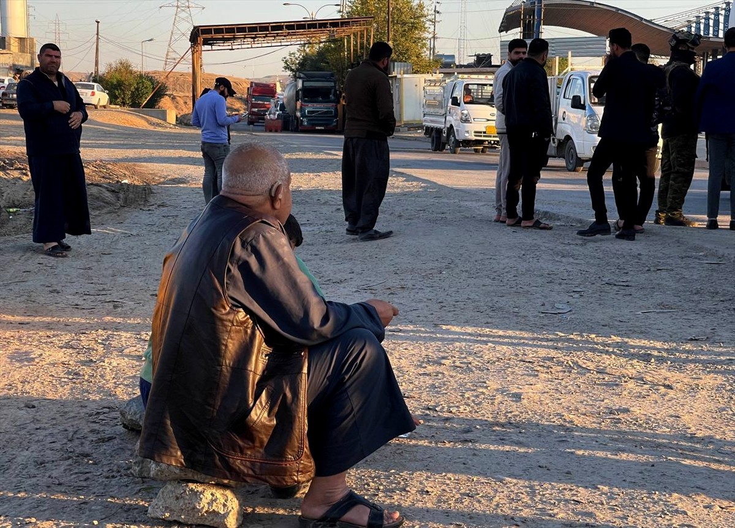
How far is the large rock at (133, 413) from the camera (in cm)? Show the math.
Edges: (139, 395), (139, 432)
Physical size ≈ 16.2 cm
Apparent size = 432 − 395 = 37 px
Focal length ≈ 890 px
Distance = focal length × physical size ÷ apparent size = 890 × 16.2 ÷ 37 = 389.7 cm
